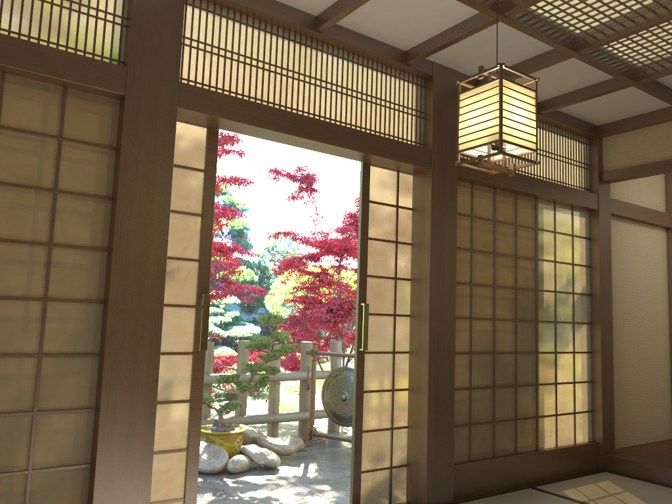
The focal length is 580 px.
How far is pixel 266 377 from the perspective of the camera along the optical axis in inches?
219

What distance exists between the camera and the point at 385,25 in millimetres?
3588

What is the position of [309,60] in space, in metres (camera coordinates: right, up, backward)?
(-0.16, 1.17, -3.56)

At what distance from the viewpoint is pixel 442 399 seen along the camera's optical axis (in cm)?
388

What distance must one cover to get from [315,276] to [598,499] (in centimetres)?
513

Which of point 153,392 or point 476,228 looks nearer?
point 153,392

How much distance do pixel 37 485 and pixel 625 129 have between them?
4.99 m

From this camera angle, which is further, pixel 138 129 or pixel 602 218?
pixel 602 218

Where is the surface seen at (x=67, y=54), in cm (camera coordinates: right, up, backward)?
(-123, 91, -267)

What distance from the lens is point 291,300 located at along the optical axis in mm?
8414

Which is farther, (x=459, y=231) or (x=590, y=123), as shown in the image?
(x=590, y=123)

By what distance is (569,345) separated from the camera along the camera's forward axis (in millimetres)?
4895

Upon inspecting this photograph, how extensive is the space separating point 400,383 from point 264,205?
6.76 m

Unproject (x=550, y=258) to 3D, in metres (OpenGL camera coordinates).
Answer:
(1.79, -0.05, -4.84)

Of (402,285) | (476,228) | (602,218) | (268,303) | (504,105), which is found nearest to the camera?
(504,105)

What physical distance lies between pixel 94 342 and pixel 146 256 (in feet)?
1.54

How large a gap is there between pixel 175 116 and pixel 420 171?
5.87 feet

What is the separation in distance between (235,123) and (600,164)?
3543 mm

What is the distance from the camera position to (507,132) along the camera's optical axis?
218 cm

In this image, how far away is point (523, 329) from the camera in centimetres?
456

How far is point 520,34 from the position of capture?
11.9 feet

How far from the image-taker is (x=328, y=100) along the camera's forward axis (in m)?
3.63

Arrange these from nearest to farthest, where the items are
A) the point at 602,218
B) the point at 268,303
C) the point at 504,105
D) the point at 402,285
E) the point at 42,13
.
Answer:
the point at 504,105 → the point at 42,13 → the point at 402,285 → the point at 602,218 → the point at 268,303
